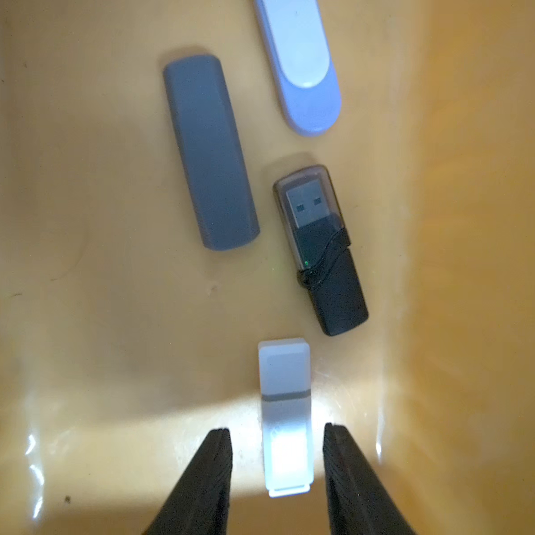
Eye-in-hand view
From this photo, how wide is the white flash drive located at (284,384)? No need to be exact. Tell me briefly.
roughly 2 cm
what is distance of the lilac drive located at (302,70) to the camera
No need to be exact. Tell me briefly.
Around 9 cm.
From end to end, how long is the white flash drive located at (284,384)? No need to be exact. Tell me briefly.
Best guess, 6 cm.
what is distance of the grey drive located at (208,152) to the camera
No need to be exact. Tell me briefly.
Around 9 cm.
